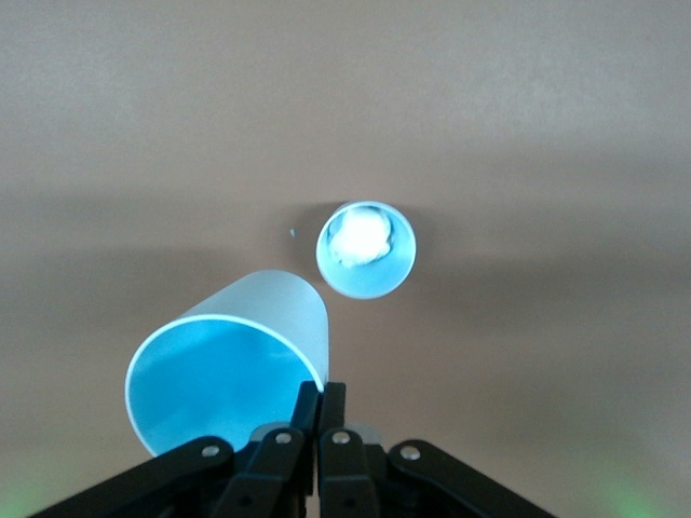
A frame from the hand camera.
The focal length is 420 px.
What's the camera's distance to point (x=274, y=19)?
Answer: about 34.7 centimetres
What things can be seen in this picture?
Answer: Two pale-blue cups, a white lump inside one of them, a tiny light-coloured speck and a black gripper are in view.
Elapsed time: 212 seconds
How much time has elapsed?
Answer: 212 seconds have elapsed.
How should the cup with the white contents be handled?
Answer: Grip it gently and keep it upright so the white contents don't fall out.
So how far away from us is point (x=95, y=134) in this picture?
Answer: about 36.4 centimetres
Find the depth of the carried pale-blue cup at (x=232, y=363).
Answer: about 21.5 centimetres
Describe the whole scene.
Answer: A black gripper reaches in from the bottom edge and appears to pinch the rim of a tilted pale-blue cup. Another blue cup stands nearby on a plain greyish-brown surface with something white inside it. Soft shadows spread across the surface, and there are faint green glows in the lower corners.
